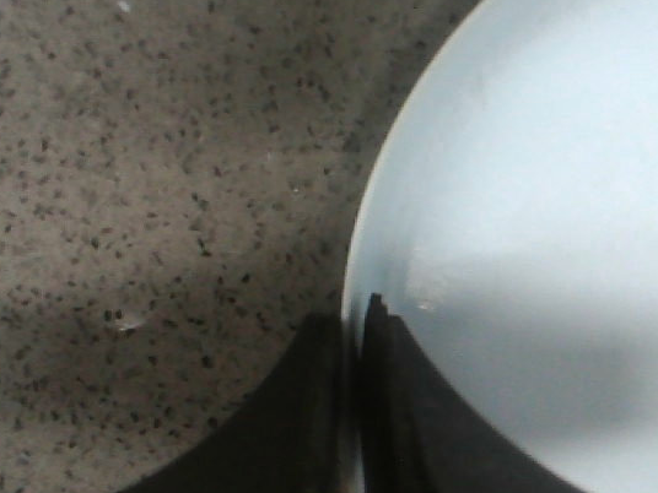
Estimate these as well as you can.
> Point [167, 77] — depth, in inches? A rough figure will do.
5
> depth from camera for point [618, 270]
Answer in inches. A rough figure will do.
5
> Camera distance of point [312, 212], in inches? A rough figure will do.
5
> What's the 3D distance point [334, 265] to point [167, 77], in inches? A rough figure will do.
2
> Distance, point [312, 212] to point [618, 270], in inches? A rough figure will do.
3
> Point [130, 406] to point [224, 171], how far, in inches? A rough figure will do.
2
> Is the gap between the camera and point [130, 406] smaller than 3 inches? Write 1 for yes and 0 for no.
0
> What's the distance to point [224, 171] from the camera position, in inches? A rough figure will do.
5
